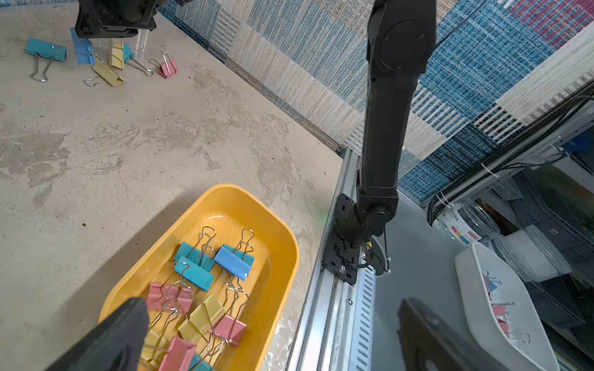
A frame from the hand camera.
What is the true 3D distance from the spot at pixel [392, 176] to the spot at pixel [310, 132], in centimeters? Around 38.2 cm, point to point.
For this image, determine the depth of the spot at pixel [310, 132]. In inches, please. Estimated at 30.2 in.
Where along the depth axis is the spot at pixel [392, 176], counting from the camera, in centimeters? The depth is 42.6 cm.
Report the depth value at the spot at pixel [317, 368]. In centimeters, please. It's 38.8 cm away.
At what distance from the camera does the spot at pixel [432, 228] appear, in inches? Roughly 30.5 in from the viewpoint.
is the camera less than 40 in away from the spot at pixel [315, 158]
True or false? True
